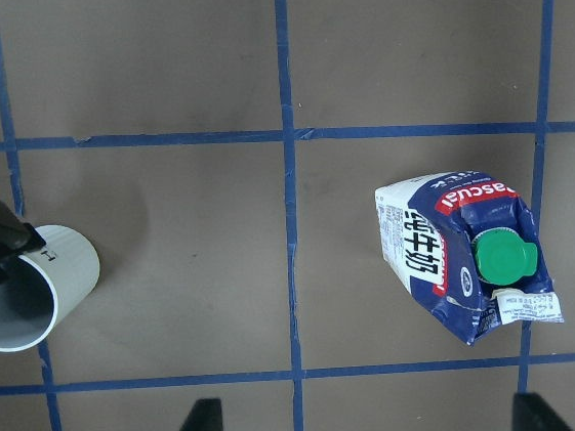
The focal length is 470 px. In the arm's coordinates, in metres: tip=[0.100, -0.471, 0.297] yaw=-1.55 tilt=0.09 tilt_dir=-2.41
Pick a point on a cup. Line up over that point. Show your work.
Cup: at (52, 277)
Where the gripper would land: (324, 246)
Gap right in the image ≈ -0.208 m
Gap up in the image ≈ -0.001 m
Image right, in the arm's axes = (cos(yaw), sin(yaw)) = (cos(-1.55), sin(-1.55)) = (0.021, -1.000)
Image up, in the arm's axes = (-sin(yaw), cos(yaw)) = (1.000, 0.021)
Move = gap right · image right + gap up · image up = -0.208 · (0.021, -1.000) + (-0.001) · (1.000, 0.021) = (-0.005, 0.208) m
Goal = tip + move = (0.100, -0.471) + (-0.005, 0.208) = (0.095, -0.263) m
Length of the move = √((-0.005)² + 0.208²) = 0.208 m
Lined up before moving (within 0.02 m)? 0.208 ≥ 0.02, so no
